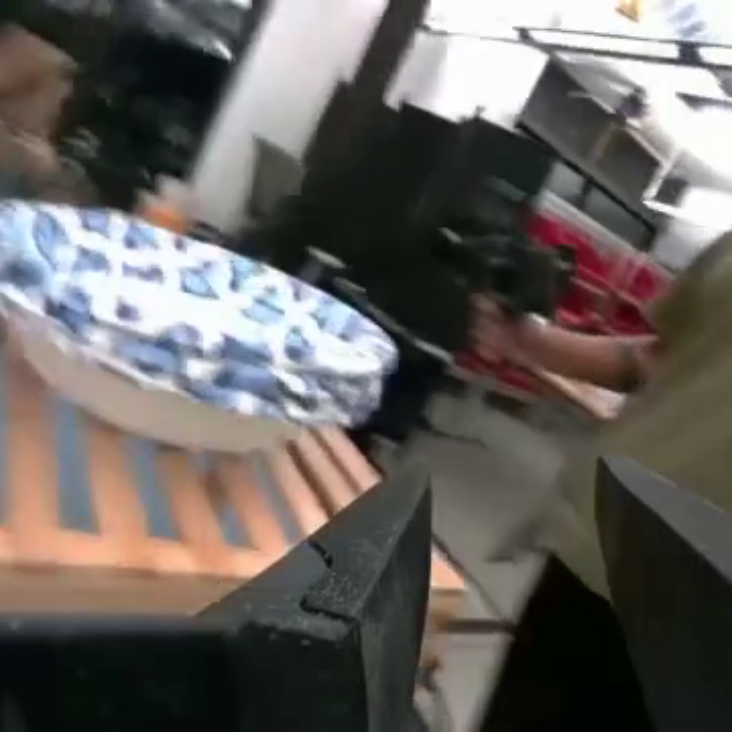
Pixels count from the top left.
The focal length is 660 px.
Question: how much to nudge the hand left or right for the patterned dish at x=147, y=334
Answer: Left 4.5 in

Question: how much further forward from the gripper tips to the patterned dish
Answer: 4.7 in

